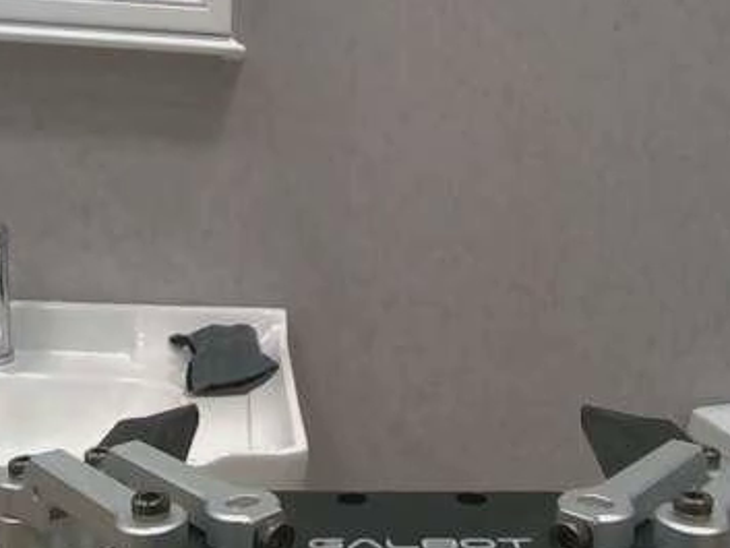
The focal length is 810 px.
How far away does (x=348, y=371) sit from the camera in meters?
1.278

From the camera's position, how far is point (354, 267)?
4.088ft

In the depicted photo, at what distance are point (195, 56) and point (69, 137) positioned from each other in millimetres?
214

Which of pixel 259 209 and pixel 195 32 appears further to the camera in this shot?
pixel 259 209

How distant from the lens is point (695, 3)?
1260mm

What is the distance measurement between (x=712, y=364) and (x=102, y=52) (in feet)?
3.607

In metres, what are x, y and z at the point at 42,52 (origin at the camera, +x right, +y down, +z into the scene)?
(-0.455, -0.312, 1.108)

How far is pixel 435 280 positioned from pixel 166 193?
0.432m

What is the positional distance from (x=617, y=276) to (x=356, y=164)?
1.538 feet

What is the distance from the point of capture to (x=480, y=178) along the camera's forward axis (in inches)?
49.34

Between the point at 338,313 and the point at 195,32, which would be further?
the point at 338,313

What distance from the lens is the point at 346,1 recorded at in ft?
3.830

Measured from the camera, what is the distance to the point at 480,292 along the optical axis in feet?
4.229

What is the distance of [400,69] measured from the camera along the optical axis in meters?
1.200

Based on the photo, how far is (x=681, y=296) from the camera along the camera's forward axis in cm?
134.7

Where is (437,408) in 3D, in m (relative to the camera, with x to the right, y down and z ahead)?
(0.115, 0.216, 1.315)

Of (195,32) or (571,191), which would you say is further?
(571,191)

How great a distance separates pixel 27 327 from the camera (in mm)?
1152

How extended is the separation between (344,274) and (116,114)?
1.346 feet

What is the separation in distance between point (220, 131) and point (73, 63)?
0.740 feet

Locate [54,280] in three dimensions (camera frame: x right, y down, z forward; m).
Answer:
(-0.456, 0.009, 1.172)
